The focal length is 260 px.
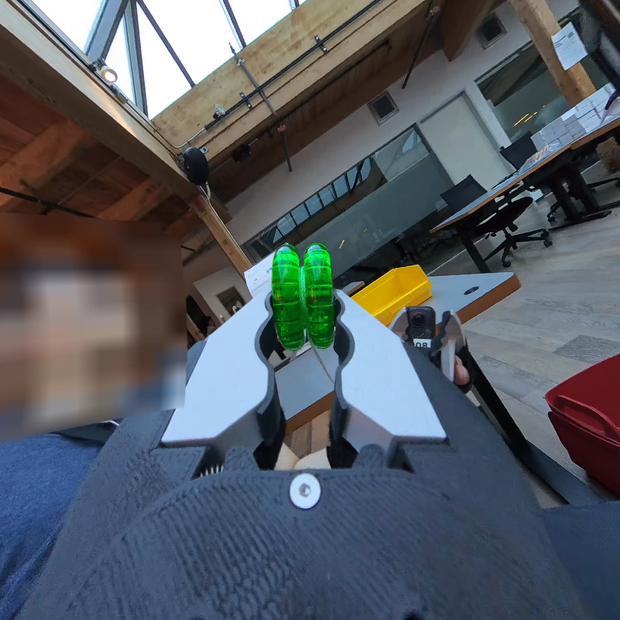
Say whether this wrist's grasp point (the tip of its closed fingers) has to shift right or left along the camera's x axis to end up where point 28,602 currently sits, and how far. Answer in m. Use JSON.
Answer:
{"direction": "left", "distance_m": 0.043}

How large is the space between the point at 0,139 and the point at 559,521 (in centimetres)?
380.2

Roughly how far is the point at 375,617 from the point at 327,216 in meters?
5.219

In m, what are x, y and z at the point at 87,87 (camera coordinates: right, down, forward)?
(-1.588, -1.588, 1.860)

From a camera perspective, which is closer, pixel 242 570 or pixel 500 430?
pixel 242 570

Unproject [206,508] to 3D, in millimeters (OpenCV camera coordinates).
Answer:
(-19, 37, 48)

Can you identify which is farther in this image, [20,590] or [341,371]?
[20,590]

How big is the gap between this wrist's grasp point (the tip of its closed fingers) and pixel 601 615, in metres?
0.393

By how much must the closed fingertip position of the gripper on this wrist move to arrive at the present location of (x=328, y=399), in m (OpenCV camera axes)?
(0.045, 0.219, 0.447)

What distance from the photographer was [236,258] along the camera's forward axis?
352.9 centimetres

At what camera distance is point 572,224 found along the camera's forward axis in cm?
273.1

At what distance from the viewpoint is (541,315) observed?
1.675 meters

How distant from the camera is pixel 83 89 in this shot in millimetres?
1766

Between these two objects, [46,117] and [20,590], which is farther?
[46,117]

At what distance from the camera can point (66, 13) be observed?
2423mm

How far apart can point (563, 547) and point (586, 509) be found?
7.3 cm

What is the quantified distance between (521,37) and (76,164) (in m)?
6.997

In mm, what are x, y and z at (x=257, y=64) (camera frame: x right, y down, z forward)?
(-673, -3171, 3355)

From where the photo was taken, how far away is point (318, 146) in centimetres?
465.0

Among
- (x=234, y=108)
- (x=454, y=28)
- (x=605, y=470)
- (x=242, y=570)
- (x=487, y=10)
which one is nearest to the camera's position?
(x=242, y=570)

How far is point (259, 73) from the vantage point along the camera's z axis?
3.362 meters

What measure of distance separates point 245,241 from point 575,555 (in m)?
5.007

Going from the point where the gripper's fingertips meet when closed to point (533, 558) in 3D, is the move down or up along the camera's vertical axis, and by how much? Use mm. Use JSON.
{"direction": "down", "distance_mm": 56}

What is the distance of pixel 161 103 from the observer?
11.551 ft

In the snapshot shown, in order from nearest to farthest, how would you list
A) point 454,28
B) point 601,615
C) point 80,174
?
point 601,615 → point 80,174 → point 454,28

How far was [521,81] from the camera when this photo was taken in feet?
14.720

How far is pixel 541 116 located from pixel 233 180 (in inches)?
215.87
